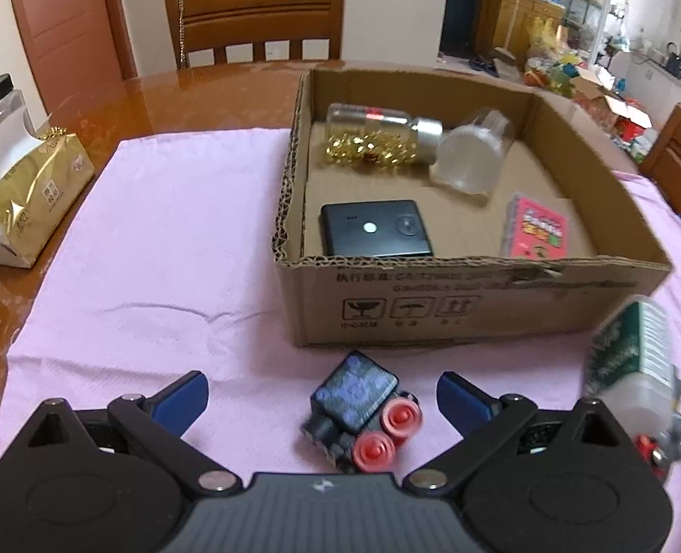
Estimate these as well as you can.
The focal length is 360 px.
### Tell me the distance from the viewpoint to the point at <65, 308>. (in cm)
Around 20.4 cm.

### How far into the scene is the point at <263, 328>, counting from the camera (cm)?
20.8 cm or so.

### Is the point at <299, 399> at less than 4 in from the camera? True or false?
false

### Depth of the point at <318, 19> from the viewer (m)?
The point at <318, 19> sits about 0.617 m away.

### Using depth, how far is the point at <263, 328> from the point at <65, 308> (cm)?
approx 15.5 cm

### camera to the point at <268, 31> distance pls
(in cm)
Close to 62.5 cm.

